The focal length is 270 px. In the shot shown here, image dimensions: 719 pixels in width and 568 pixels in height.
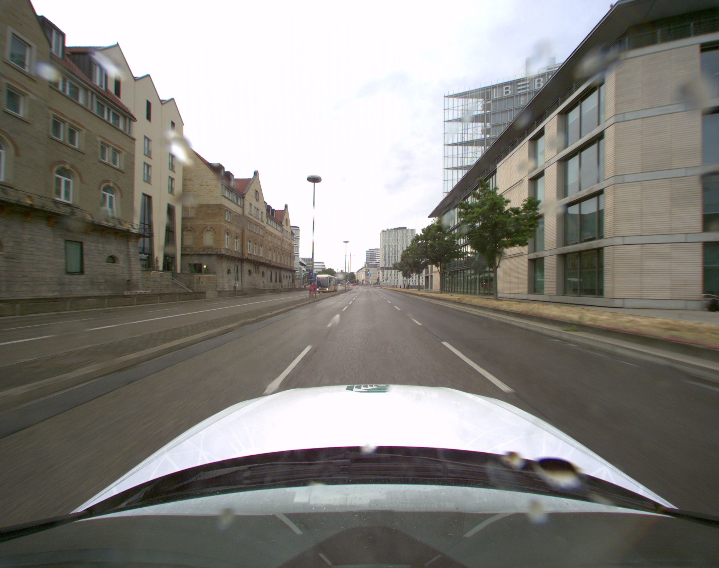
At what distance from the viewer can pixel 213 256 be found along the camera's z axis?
37559mm

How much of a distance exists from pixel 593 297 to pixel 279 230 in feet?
197

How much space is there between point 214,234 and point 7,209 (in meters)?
23.7

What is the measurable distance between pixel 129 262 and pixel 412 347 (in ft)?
89.1

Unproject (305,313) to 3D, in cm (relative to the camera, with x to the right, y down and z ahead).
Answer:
(-331, 170, 1503)

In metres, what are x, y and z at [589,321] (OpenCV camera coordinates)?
(6.28, 1.08, 7.52)

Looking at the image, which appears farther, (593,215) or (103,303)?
(593,215)

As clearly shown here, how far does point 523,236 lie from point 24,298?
30915 mm

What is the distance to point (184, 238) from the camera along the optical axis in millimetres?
38392

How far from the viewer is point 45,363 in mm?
4761

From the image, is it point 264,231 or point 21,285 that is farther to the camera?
point 264,231

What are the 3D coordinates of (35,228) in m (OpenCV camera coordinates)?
(-19.83, -3.23, 16.22)

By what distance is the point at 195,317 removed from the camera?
13119 millimetres

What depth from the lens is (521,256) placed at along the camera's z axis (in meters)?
25.9

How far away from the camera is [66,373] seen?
4.34 metres

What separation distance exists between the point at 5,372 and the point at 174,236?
37871 mm

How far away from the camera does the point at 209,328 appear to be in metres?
8.69

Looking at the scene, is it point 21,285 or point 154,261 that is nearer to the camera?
point 21,285

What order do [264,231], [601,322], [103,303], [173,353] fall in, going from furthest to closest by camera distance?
[264,231] > [103,303] > [601,322] > [173,353]

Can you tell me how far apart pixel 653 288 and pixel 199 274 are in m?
41.6

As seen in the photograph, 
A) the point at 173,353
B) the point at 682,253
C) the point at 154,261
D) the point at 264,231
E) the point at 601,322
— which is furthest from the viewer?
the point at 264,231

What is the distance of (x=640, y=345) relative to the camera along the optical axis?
5.54m

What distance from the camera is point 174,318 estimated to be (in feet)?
41.9
